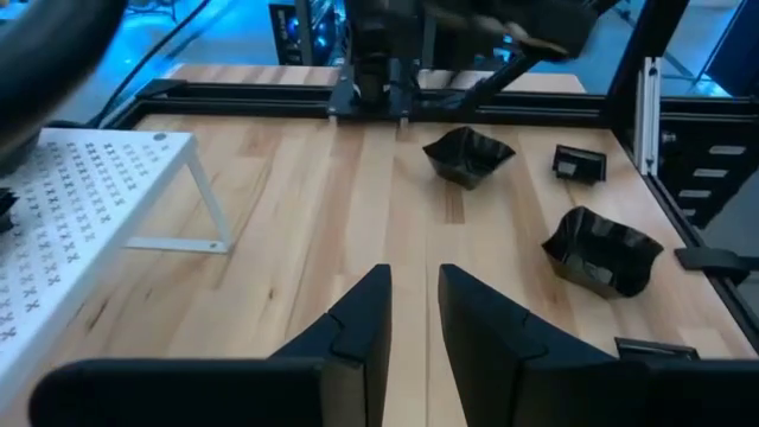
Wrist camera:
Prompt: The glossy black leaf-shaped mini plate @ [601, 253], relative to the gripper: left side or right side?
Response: Right.

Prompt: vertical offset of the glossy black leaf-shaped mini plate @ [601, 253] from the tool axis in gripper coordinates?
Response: Down by 11.3 cm.

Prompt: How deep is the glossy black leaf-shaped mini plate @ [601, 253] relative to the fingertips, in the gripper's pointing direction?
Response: 26.0 cm.

